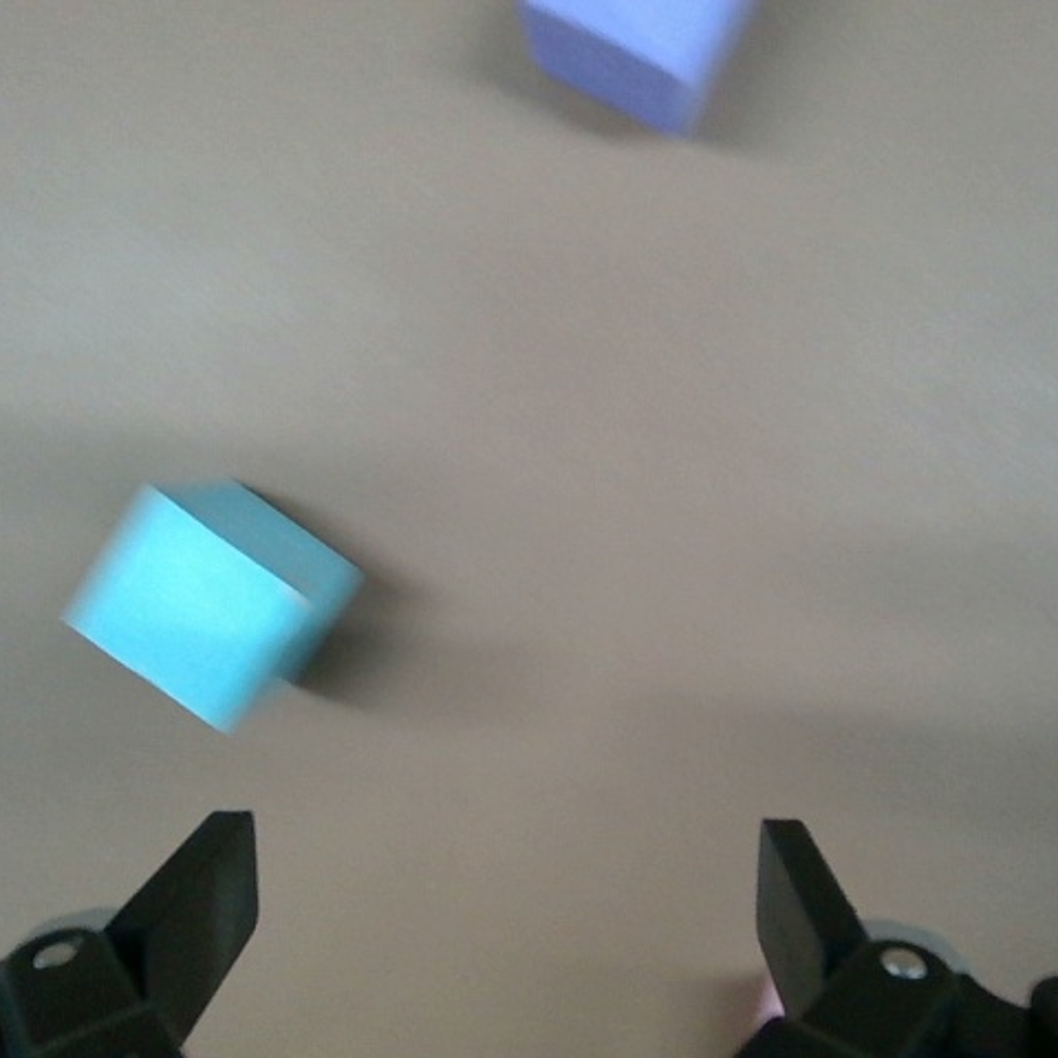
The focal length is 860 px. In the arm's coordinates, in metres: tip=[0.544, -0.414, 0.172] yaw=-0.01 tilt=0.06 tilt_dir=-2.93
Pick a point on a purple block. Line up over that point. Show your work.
Purple block: pixel (651, 56)
Going straight down, the gripper lands at: (564, 650)
Error right in the picture ≈ 0.033 m
Error up in the picture ≈ 0.197 m
Picture right, in the arm's axes = (cos(yaw), sin(yaw)) = (cos(-0.01), sin(-0.01)) = (1.000, -0.010)
Picture up, in the arm's axes = (-sin(yaw), cos(yaw)) = (0.010, 1.000)
Move = error right × picture right + error up × picture up = 0.033 × (1.000, -0.010) + 0.197 × (0.010, 1.000) = (0.035, 0.197) m
Target = tip + move = (0.544, -0.414) + (0.035, 0.197) = (0.579, -0.217) m
Length of the move = √(0.035² + 0.197²) = 0.200 m
Lined up to begin with (within 0.02 m)? 0.200 ≥ 0.02, so no
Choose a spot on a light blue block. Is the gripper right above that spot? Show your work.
Light blue block: pixel (210, 596)
Going straight down, the gripper lands at: (564, 650)
Error right in the picture ≈ -0.114 m
Error up in the picture ≈ 0.032 m
Picture right, in the arm's axes = (cos(yaw), sin(yaw)) = (cos(-0.01), sin(-0.01)) = (1.000, -0.010)
Picture up, in the arm's axes = (-sin(yaw), cos(yaw)) = (0.010, 1.000)
Move = error right × picture right + error up × picture up = -0.114 × (1.000, -0.010) + 0.032 × (0.010, 1.000) = (-0.114, 0.033) m
Target = tip + move = (0.544, -0.414) + (-0.114, 0.033) = (0.430, -0.381) m
Length of the move = √((-0.114)² + 0.033²) = 0.119 m
Lined up (within 0.02 m)? 0.119 ≥ 0.02, so no
